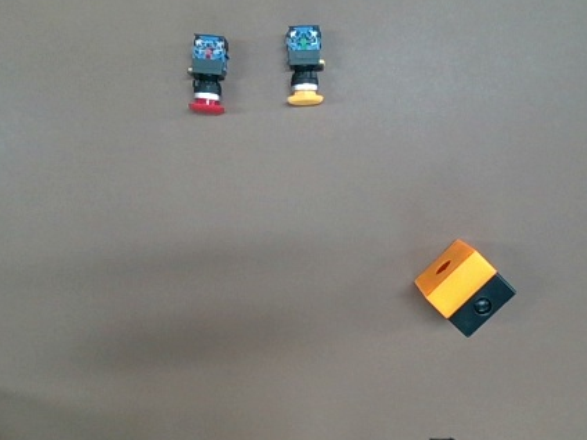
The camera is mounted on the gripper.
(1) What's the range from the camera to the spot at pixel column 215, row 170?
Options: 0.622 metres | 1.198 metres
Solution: 0.622 metres
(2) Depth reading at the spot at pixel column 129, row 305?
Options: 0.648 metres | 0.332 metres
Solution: 0.648 metres
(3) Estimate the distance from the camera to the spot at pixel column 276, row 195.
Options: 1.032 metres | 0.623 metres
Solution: 0.623 metres
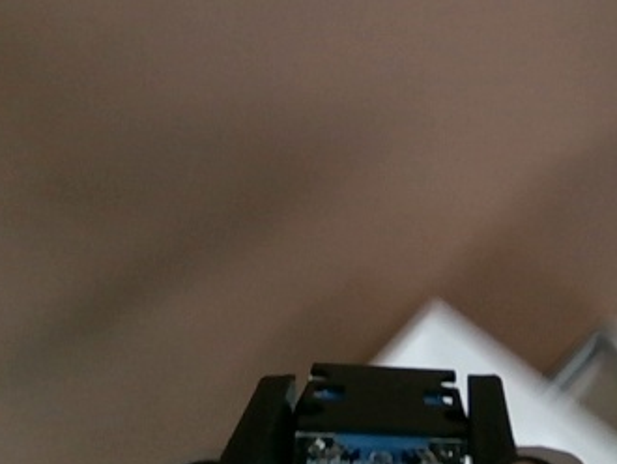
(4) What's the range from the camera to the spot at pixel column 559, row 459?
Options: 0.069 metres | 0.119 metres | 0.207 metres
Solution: 0.207 metres
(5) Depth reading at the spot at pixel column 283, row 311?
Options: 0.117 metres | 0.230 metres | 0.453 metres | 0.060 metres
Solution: 0.453 metres
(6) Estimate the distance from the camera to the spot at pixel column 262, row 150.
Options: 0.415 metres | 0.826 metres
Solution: 0.415 metres
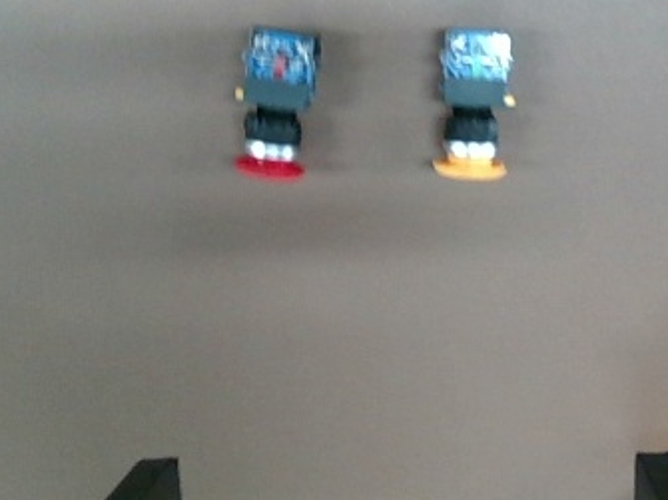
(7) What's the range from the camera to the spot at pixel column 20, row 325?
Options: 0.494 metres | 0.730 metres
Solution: 0.494 metres
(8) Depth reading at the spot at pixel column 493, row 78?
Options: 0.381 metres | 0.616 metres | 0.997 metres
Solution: 0.381 metres
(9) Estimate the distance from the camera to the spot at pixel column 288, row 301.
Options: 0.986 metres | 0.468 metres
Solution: 0.468 metres
